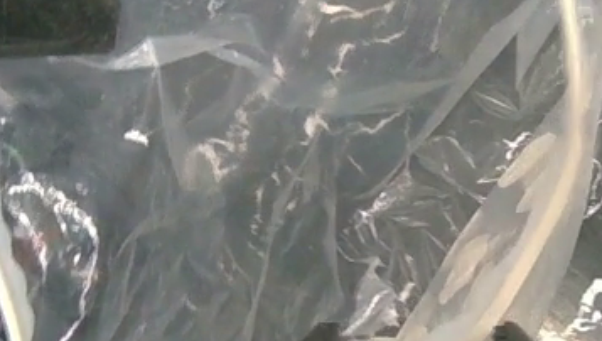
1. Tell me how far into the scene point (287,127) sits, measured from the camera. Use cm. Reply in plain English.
From the lens, point (287,127) is about 40 centimeters away.
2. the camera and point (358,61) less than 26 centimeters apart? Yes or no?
No.
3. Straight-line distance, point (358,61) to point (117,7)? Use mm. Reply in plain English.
Between point (358,61) and point (117,7), the distance is 208 millimeters.
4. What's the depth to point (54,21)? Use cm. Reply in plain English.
Point (54,21) lies at roughly 18 centimeters from the camera.
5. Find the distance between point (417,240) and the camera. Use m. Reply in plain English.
The depth of point (417,240) is 0.37 meters.
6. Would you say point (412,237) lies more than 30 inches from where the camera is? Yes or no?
No.
